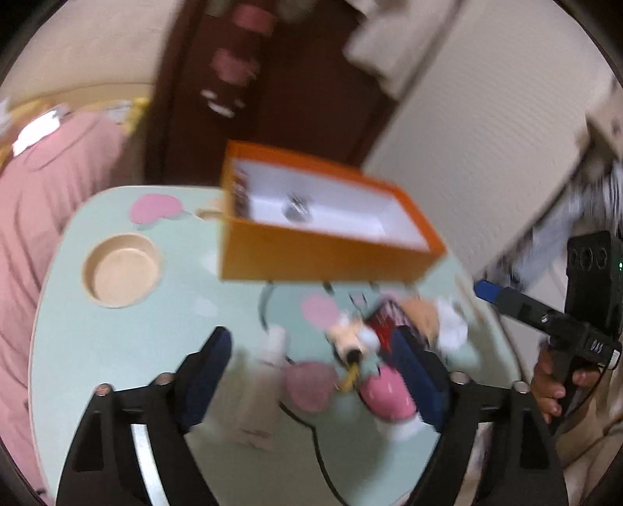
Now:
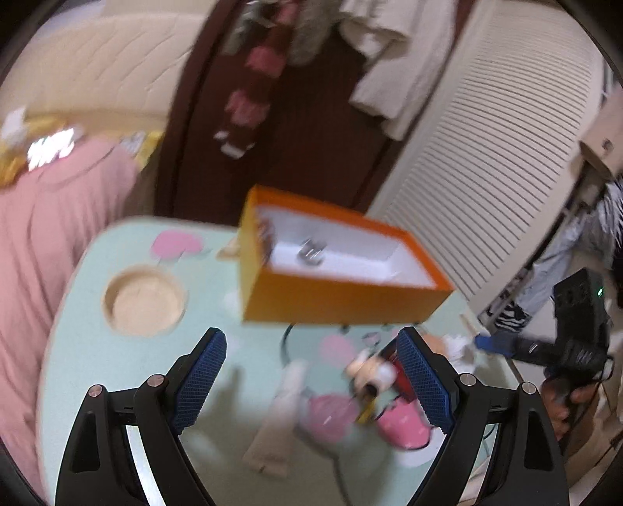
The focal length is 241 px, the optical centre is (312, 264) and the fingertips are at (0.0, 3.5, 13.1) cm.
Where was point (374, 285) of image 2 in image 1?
[363, 242]
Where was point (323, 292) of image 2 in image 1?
[307, 249]
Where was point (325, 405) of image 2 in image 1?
[307, 373]
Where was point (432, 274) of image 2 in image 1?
[426, 234]
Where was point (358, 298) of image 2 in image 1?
[345, 255]
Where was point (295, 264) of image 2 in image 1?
[279, 221]
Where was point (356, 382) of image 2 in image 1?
[340, 347]
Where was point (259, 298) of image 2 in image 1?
[238, 257]
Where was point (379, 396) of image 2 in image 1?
[363, 362]
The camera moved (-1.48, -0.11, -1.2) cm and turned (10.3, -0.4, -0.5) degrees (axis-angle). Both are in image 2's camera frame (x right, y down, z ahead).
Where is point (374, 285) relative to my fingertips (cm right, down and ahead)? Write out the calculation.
Match in image 1: (363, 242)
Lens distortion: too large to triangulate
Estimated depth ≈ 19.7 cm
Right of the camera ≈ 5.3 cm
Down from the camera ≈ 1.8 cm
From the fingertips = (right, down, depth) - fingertips = (5.3, 1.8, 19.7) - (0.0, 3.5, 13.1) = (5.3, -1.7, 6.6) cm
Is that point where the fingertips would close? no
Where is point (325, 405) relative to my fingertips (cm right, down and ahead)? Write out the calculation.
Match in image 1: (307, 373)
Lens distortion: too large to triangulate
Estimated depth ≈ 14.6 cm
Right of the camera ≈ 0.9 cm
Down from the camera ≈ 9.8 cm
From the fingertips = (right, down, depth) - fingertips = (0.9, 9.8, 14.6) - (0.0, 3.5, 13.1) = (0.9, 6.3, 1.5) cm
Is that point where the fingertips would close? no
